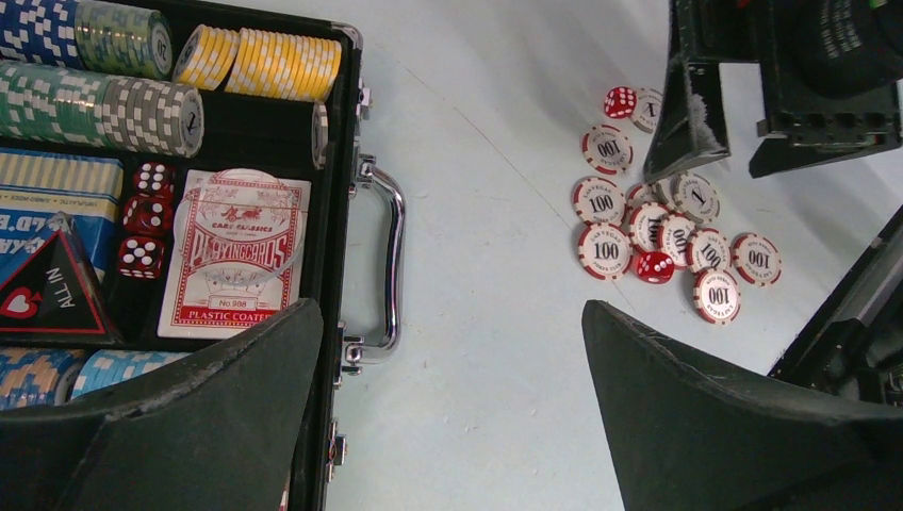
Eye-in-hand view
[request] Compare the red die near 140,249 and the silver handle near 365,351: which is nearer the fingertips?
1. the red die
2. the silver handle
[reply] 2
